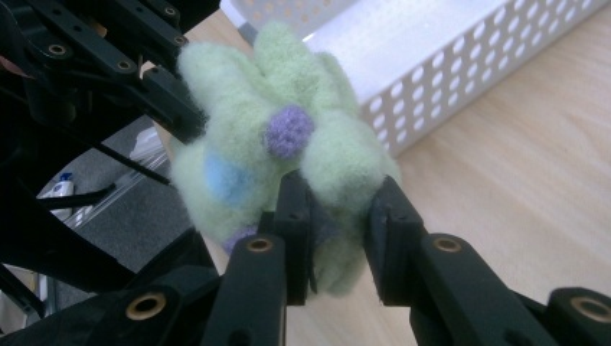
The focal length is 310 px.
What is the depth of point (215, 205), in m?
0.095
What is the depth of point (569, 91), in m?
0.216
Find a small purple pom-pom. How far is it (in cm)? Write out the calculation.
Pixel: (288, 131)
Edge pixels: (277, 154), (300, 108)
Apparent size = sqrt((300 - 277)**2 + (154 - 108)**2) = 51 px
Real size ~ 1.5 cm
Distance from the camera = focal length * real size / apparent size = 310 * 1.5 / 51 = 9.1 cm
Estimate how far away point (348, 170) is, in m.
0.080
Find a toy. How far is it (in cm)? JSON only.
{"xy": [277, 98], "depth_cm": 9.7}
